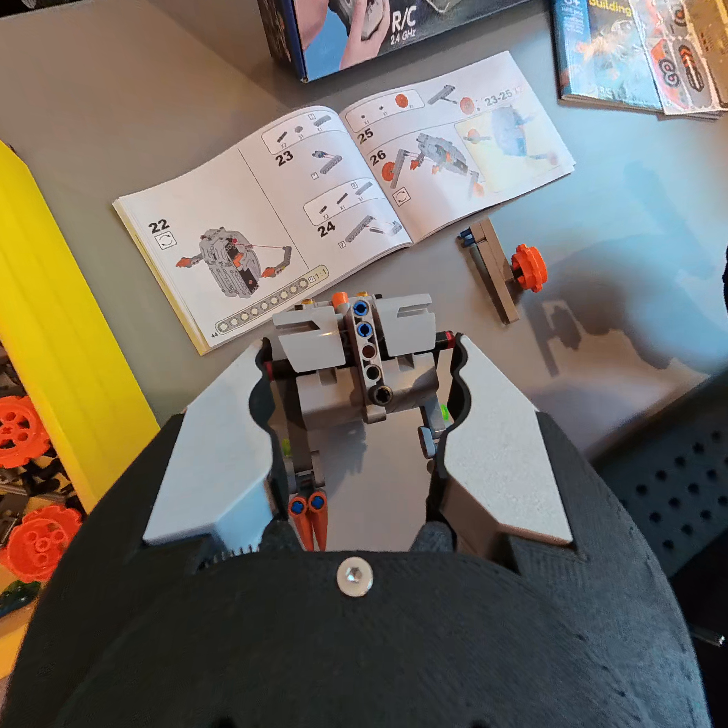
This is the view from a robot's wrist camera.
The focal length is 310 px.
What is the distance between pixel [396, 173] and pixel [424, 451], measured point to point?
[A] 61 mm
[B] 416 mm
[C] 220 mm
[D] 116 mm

[C] 220 mm

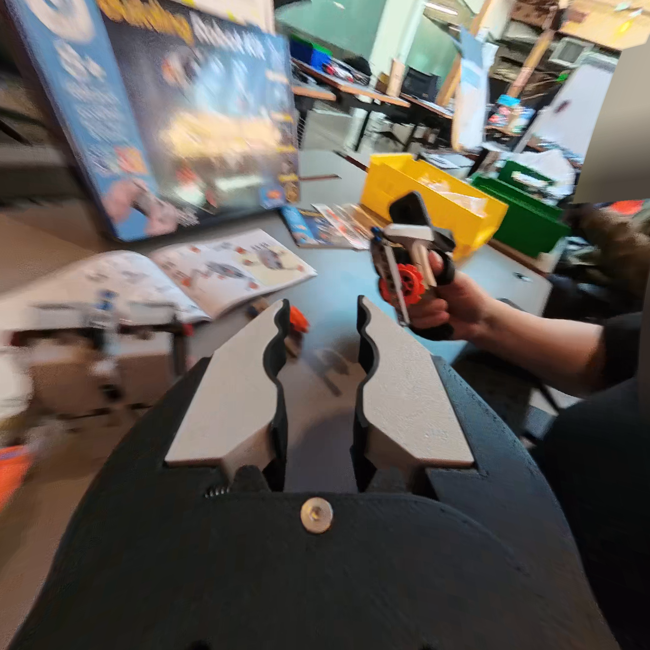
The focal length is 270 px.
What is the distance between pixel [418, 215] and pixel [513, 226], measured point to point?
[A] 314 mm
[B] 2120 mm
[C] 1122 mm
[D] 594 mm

[D] 594 mm

